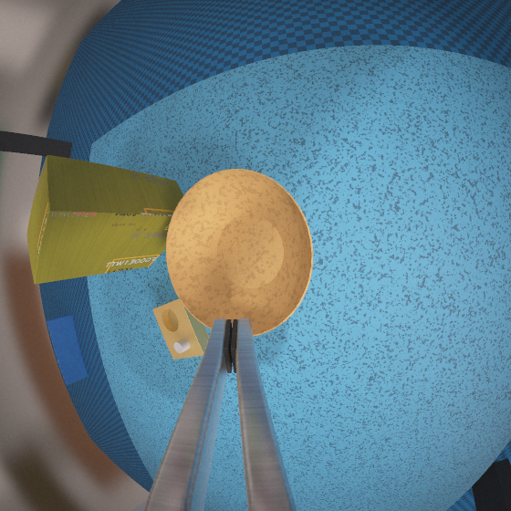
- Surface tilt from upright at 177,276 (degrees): 27 deg
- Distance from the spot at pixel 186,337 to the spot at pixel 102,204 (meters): 0.17m
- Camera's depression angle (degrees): 65 deg
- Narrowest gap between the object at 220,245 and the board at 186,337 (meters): 0.04m
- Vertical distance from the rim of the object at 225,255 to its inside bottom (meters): 0.04m
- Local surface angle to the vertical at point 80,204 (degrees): 0 deg
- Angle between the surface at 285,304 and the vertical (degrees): 37 deg
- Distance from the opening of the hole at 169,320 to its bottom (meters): 0.01m
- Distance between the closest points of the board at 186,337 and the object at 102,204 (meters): 0.06m
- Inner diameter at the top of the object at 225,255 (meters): 0.13m
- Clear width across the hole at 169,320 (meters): 0.03m
